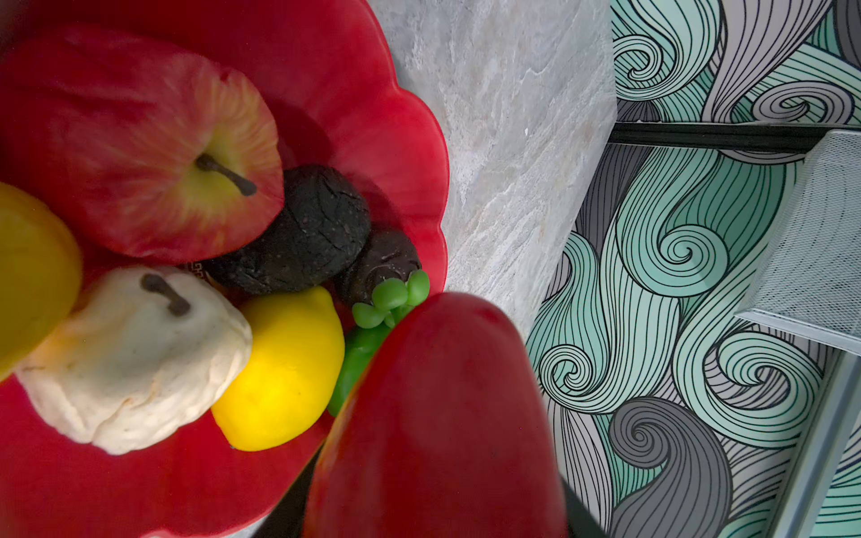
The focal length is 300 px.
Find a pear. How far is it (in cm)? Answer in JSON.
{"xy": [130, 354], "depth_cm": 8.3}
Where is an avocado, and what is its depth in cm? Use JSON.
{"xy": [307, 227], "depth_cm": 13.8}
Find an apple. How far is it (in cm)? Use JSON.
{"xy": [139, 139], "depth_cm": 7.9}
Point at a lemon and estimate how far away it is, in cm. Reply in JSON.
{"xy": [284, 368], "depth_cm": 14.5}
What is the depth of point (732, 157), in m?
0.566
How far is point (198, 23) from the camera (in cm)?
11.0
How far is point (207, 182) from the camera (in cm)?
9.4
